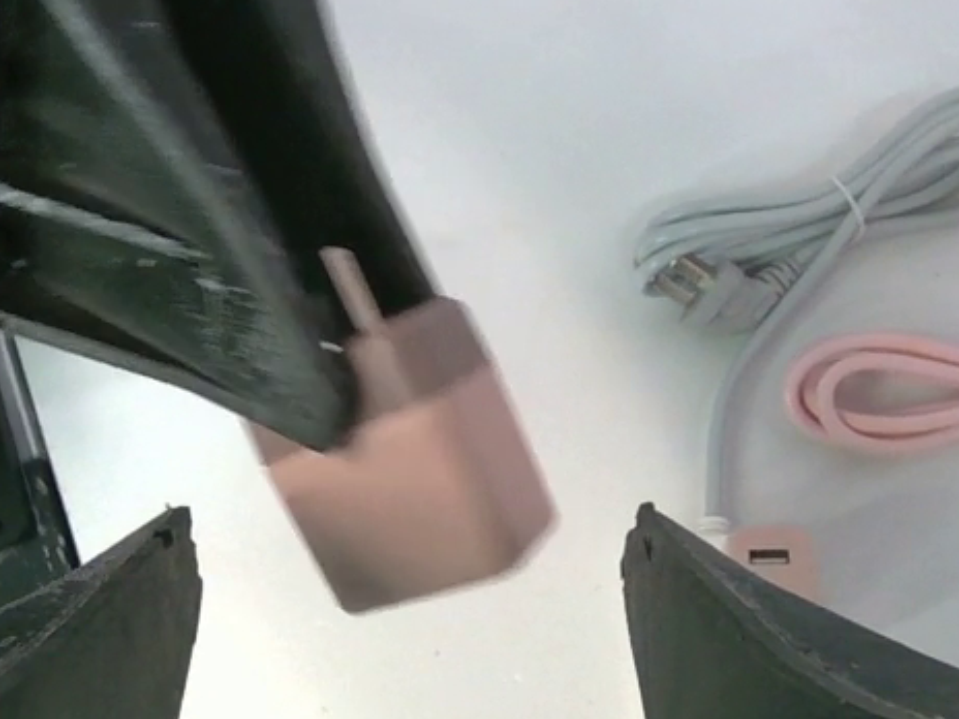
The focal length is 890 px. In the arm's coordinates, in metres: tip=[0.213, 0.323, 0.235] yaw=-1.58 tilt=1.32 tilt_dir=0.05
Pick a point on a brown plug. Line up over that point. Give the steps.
Brown plug: at (418, 507)
Where the gripper would land: (413, 526)
Offset right in the image ≈ 0.002 m
Offset up in the image ≈ 0.001 m
Image right, in the arm's axes = (cos(yaw), sin(yaw)) = (cos(-1.58), sin(-1.58)) = (-0.009, -1.000)
Image up, in the arm's axes = (-sin(yaw), cos(yaw)) = (1.000, -0.009)
Move = offset right × image right + offset up × image up = 0.002 × (-0.009, -1.000) + 0.001 × (1.000, -0.009) = (0.001, -0.002) m
Target = tip + move = (0.213, 0.323) + (0.001, -0.002) = (0.214, 0.321) m
Length of the move = √(0.001² + (-0.002)²) = 0.002 m
Lined up before the move (within 0.02 m)? 0.002 < 0.02, so yes
